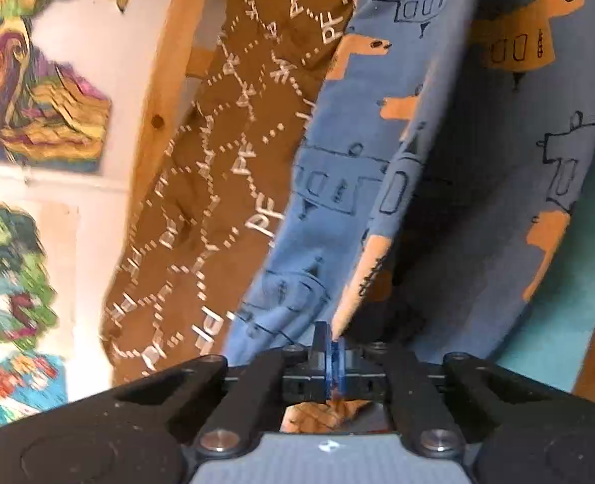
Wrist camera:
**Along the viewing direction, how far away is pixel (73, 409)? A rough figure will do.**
0.06 metres

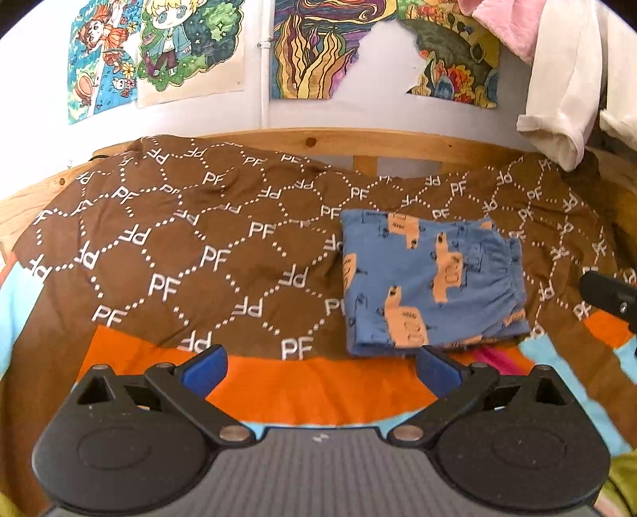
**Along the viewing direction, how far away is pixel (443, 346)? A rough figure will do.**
0.26 metres

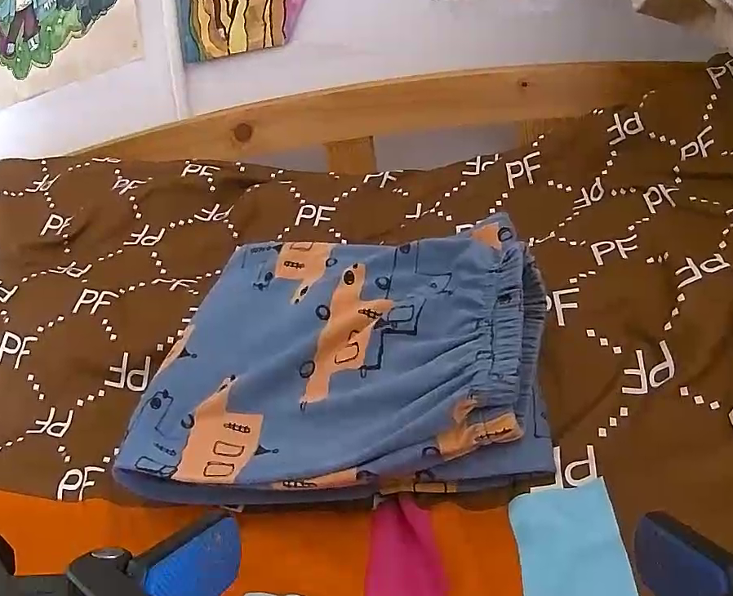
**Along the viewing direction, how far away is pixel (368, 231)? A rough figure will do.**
0.53 metres

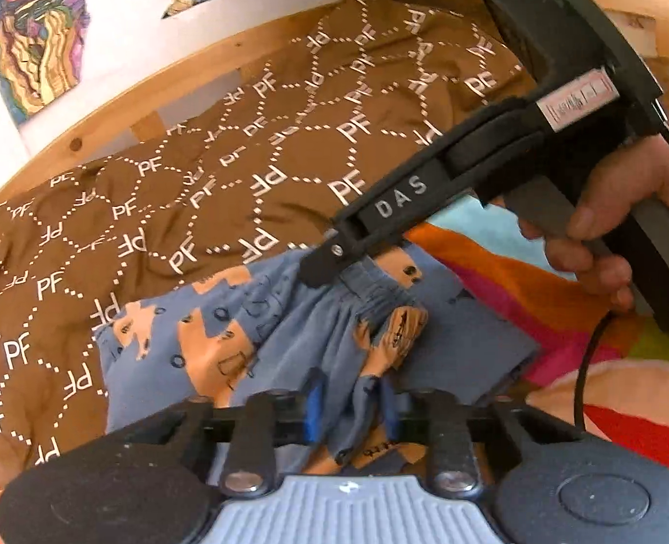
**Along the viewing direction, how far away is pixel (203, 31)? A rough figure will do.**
0.48 metres

